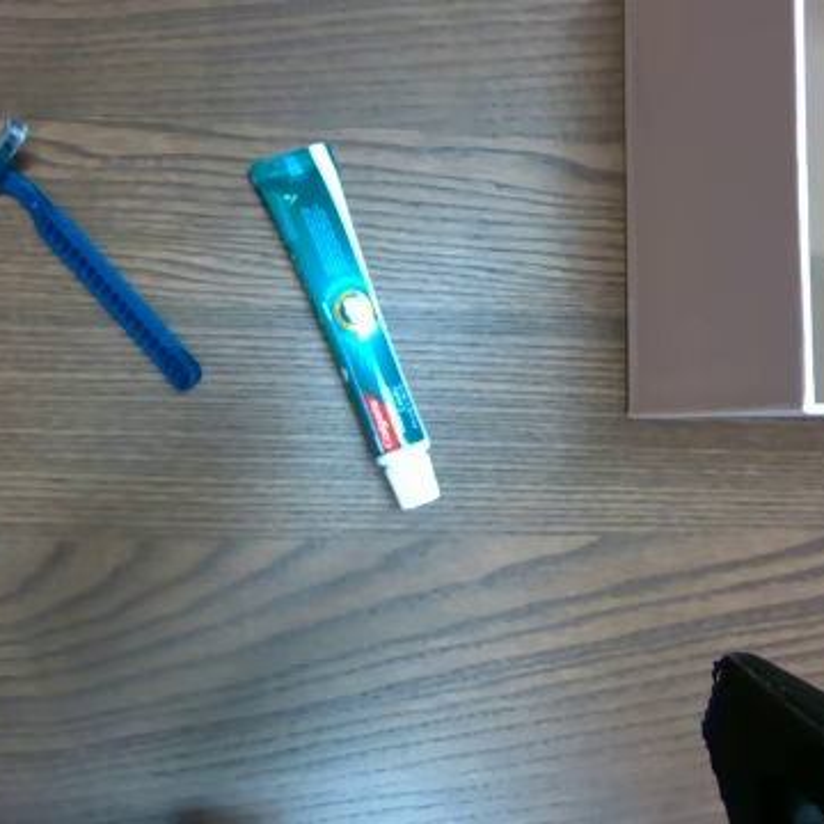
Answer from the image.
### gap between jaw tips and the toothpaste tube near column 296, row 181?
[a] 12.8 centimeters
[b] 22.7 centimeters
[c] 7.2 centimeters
[b]

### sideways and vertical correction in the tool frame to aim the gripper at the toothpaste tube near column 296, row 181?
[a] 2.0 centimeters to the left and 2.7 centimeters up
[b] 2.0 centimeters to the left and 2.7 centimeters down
[a]

